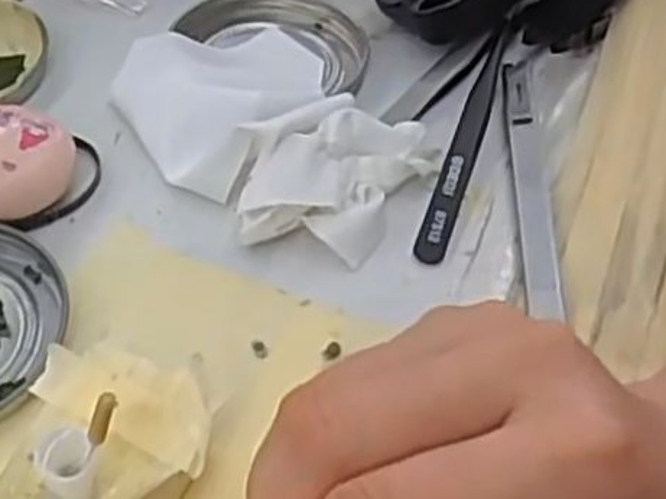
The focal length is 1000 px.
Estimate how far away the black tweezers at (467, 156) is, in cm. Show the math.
Edge pixels: (507, 19), (424, 265)
Physical size across the view ≈ 9.5 cm
Size in the image = √((507 − 424)² + (265 − 19)²) = 260 px
Distance from the camera = focal length × physical size ÷ size in the image = 1000 × 9.5 ÷ 260 = 36.5 cm
